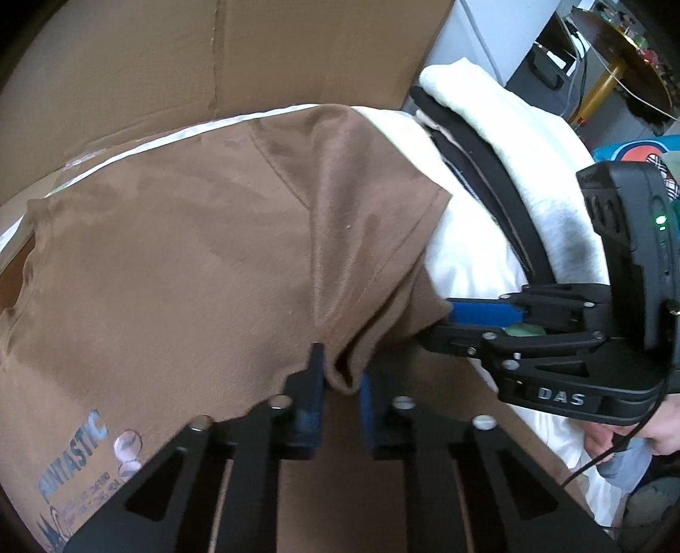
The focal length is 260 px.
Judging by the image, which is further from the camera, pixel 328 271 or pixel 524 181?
pixel 524 181

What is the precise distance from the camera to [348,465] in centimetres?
10.7

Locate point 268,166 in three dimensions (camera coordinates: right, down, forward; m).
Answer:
(-0.050, -0.084, 0.166)

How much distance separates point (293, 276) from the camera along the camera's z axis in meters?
0.139

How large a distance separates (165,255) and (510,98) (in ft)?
1.110

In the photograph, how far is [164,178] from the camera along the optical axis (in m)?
0.143

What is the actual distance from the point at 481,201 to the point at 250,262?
19.7cm

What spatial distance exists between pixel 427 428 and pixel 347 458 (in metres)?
0.065

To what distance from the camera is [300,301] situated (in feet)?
0.439

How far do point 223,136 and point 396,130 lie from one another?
16.7cm

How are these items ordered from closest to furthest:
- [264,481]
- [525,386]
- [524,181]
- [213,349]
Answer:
[264,481] → [525,386] → [213,349] → [524,181]

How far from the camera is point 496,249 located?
186 mm

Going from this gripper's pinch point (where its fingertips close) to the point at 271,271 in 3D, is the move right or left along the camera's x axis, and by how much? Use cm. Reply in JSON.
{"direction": "left", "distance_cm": 3.6}

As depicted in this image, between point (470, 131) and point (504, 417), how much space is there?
0.239 metres

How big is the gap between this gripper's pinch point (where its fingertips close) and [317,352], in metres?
0.025

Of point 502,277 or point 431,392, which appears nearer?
point 431,392

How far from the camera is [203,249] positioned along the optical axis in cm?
13.2

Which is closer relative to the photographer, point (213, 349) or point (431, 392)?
point (213, 349)

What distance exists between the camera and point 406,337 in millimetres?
135

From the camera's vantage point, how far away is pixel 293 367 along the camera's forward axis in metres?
0.120

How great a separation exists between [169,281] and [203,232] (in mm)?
35

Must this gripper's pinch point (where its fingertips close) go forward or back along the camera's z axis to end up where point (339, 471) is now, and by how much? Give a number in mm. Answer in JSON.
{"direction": "back", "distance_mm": 27}

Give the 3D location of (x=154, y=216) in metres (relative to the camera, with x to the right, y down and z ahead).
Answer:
(-0.117, -0.044, 0.131)

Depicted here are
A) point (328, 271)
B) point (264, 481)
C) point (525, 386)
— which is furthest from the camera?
point (328, 271)

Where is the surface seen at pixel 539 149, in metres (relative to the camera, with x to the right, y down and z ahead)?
(0.168, -0.115, 0.151)

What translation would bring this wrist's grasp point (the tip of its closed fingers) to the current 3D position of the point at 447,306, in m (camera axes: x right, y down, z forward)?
(0.059, -0.023, 0.005)

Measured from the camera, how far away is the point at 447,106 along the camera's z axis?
19.9cm
